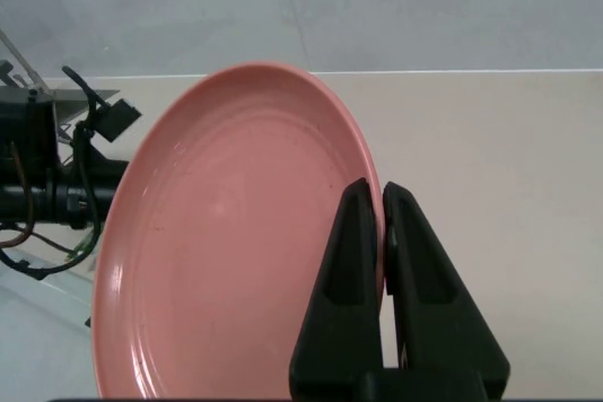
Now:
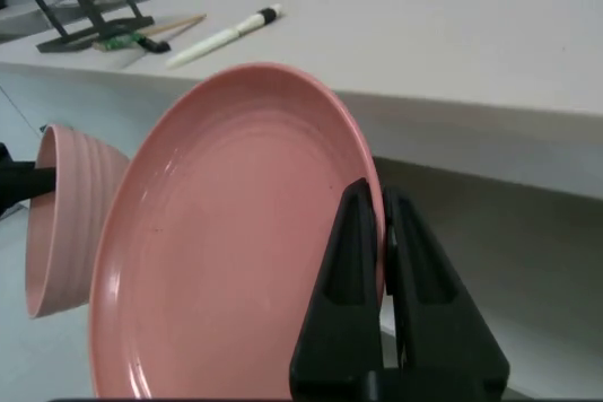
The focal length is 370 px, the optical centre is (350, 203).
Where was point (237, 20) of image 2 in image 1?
hidden
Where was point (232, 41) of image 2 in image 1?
hidden
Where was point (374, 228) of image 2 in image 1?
on the gripper
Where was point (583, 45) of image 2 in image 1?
hidden
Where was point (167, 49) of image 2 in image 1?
hidden
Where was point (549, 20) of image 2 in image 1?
hidden
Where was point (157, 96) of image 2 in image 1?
hidden
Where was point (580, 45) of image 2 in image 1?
hidden
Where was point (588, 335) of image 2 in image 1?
out of view
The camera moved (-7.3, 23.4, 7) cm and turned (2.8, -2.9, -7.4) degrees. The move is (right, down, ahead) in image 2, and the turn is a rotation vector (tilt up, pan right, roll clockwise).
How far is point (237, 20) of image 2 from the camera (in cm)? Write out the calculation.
Same point in image 1: hidden, so can't triangulate
Depth ≈ 54.2 cm
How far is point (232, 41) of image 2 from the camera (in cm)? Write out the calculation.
Same point in image 1: hidden, so can't triangulate
Depth ≈ 42.9 cm
